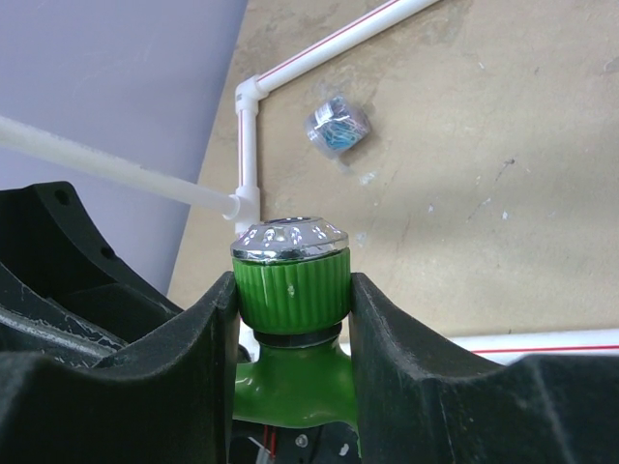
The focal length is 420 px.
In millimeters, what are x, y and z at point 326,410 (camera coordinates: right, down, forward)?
(5, 56, 131)

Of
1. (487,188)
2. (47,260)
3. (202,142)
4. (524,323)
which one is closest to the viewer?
(47,260)

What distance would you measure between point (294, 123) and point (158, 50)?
0.252 meters

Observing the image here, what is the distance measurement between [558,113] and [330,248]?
338 millimetres

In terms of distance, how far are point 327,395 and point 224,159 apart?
0.561 m

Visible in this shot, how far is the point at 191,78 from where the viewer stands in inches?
26.78

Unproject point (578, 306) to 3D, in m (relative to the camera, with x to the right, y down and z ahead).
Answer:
(0.212, 0.059, 0.331)

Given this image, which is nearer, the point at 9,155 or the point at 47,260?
the point at 47,260

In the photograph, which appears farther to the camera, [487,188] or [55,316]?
[487,188]

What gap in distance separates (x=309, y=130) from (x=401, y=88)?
11.4 cm

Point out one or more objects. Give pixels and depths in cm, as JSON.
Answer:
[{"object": "chrome-capped ribbed knob", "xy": [291, 285], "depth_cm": 12.0}]

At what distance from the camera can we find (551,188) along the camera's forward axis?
359 millimetres

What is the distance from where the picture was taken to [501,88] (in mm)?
402

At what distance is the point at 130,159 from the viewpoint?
62.8 centimetres

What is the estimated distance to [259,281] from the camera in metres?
0.122

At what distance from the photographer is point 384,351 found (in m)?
0.084

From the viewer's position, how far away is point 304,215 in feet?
1.727

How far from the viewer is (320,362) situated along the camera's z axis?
131 mm
